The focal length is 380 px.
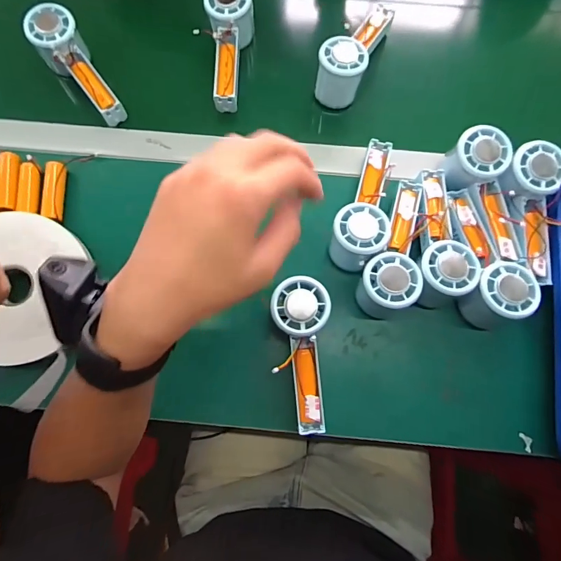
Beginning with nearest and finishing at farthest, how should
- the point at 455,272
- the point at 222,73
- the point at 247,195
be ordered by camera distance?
the point at 247,195
the point at 455,272
the point at 222,73

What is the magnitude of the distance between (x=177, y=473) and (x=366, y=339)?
14.61 inches

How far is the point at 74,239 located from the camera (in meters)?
0.414

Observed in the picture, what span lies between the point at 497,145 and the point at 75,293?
42.4 centimetres

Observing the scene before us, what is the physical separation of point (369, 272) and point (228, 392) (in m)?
0.204

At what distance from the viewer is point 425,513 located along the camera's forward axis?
54.0 cm

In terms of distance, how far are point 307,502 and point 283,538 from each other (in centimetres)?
6.5

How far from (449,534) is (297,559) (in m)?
0.522

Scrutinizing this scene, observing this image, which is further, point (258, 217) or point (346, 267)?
point (346, 267)

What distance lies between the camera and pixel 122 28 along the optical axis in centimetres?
68.7

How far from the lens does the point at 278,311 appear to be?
0.372 meters

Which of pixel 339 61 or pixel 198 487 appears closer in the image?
pixel 339 61

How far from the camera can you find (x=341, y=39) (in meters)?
0.458

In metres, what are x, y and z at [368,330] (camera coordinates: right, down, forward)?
(0.098, 0.056, 0.425)

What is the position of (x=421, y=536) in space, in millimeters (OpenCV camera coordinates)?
(189, 345, 516)

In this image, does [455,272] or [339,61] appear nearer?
[455,272]

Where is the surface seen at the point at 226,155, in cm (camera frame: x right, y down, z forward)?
(-3.2, -7.3, 22.4)

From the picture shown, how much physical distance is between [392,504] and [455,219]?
372 millimetres

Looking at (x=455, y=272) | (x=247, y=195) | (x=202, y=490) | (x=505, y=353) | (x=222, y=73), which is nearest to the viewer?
(x=247, y=195)

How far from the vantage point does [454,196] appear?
434 millimetres

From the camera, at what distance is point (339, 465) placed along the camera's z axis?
0.544 m

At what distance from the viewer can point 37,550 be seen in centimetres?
34.3

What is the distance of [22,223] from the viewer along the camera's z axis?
0.413 metres
